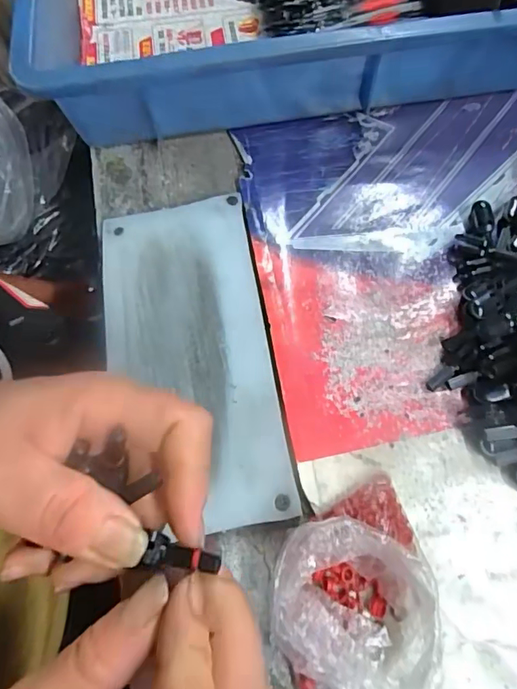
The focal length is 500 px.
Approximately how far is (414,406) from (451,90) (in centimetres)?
23.3

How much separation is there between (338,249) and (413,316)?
6.5 cm

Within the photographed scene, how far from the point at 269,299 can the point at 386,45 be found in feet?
0.562

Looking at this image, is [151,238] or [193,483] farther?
[151,238]

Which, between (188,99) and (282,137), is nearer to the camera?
(188,99)

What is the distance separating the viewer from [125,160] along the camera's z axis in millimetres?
347

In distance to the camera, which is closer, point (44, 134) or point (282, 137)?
point (282, 137)

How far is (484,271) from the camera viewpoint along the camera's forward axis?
29.6cm

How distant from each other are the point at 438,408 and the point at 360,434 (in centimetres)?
4.8

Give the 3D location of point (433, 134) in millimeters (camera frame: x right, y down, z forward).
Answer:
(133, -160, 338)

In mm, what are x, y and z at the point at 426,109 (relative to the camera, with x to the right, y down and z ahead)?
(132, -184, 345)

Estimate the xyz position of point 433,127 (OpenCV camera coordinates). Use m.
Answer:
(0.133, -0.167, 0.339)

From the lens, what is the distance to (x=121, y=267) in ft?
1.041

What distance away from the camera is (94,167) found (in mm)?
349

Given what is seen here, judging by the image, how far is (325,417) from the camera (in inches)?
11.39

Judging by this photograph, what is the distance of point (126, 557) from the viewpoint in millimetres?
181

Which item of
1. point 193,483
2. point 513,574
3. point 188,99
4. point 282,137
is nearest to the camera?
point 193,483

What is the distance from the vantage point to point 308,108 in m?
0.331

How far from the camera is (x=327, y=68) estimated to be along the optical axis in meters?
0.290

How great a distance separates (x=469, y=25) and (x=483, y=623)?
1.086 feet

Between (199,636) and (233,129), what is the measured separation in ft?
0.993

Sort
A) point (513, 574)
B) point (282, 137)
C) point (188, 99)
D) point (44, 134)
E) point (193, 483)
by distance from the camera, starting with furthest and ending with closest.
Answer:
1. point (44, 134)
2. point (282, 137)
3. point (188, 99)
4. point (513, 574)
5. point (193, 483)

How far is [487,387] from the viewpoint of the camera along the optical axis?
278 mm
